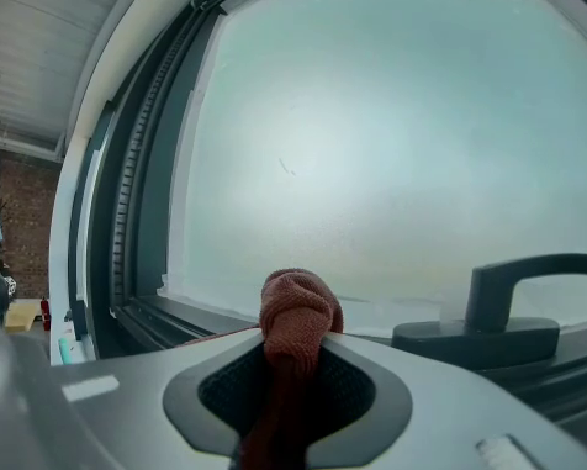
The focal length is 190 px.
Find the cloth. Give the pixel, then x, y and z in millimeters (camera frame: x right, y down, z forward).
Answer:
[296,317], at (1, 39, 84)

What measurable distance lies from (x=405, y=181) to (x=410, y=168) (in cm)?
1.3

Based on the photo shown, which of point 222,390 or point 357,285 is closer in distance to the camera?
point 222,390

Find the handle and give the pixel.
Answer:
(490, 297)

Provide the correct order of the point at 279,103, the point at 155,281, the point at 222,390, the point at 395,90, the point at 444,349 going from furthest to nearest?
1. the point at 155,281
2. the point at 279,103
3. the point at 395,90
4. the point at 444,349
5. the point at 222,390

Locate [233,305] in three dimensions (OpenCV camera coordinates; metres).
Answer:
(-0.068, 0.080, 0.198)

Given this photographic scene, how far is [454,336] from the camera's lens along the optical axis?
7.7 cm

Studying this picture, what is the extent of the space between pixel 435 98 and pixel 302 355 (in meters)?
0.224

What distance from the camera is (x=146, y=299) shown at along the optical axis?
0.223m

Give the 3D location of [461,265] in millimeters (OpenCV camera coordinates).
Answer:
(124, 22, 108)

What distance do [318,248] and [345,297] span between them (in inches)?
1.88

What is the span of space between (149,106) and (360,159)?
1.174ft

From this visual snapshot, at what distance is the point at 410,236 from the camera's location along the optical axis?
0.128 meters

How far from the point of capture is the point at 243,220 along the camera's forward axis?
203 millimetres

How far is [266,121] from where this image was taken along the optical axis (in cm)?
20.5

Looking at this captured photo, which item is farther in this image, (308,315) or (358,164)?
(358,164)

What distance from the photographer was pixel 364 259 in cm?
14.2

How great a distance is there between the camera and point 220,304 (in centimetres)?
20.8

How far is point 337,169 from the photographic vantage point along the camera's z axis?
0.160m
